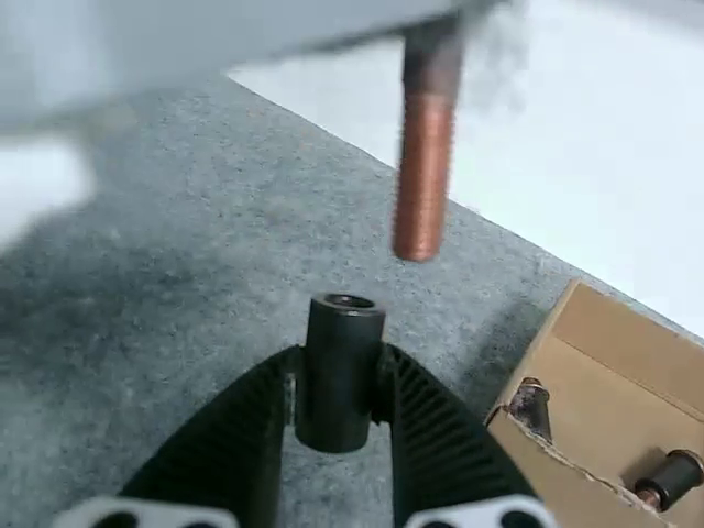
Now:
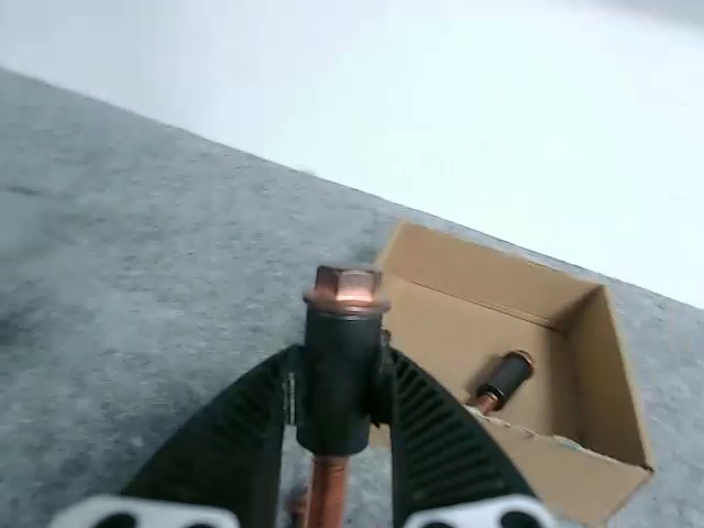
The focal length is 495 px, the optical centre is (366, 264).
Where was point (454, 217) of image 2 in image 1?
[620, 284]
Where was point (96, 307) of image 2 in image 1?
[276, 301]
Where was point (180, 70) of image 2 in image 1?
[372, 96]
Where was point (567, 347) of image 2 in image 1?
out of view
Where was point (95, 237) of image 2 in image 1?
[280, 236]
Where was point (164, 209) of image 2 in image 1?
[339, 222]
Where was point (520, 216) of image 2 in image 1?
[700, 299]
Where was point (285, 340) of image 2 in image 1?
[439, 375]
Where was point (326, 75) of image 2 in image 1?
[512, 118]
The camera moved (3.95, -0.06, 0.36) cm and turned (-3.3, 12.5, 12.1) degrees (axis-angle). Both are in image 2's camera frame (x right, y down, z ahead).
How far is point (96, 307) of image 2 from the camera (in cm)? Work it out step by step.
Same point in image 1: (276, 301)
Lens distortion: small
Corrected for the turn = (276, 301) rotated by (3.3, -12.5, -12.1) degrees = (167, 305)
Shift in x = 167 − 96 = 71 px
Pixels from centre = 167 − 366 = -199 px
Depth = (focal length × move right − pixels from centre × move ahead) ÷ shift = (495 × 3.95 − (-199) × 0.36) ÷ 71 = (1955.25 − (-71.64)) ÷ 71 = 2026.89 ÷ 71 = 28.5 cm
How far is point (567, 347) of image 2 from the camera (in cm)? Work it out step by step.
Same point in image 1: out of view, so can't triangulate
Estimated depth ≈ 36.7 cm
